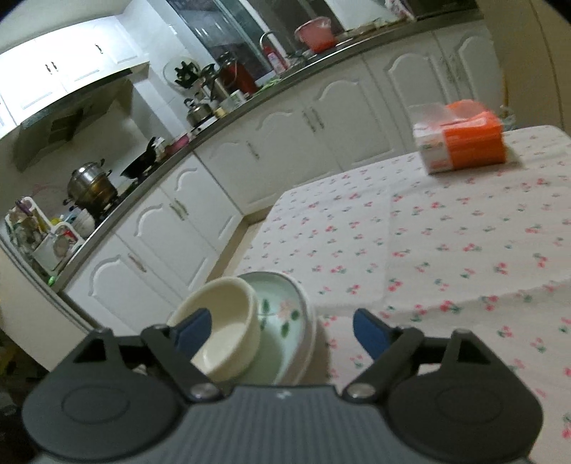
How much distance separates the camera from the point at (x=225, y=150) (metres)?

about 1.500 m

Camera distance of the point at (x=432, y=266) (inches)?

about 8.8 in

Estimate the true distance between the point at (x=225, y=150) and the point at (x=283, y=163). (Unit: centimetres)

about 36.7 cm

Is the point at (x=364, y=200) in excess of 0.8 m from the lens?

no

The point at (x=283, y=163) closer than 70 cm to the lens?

no

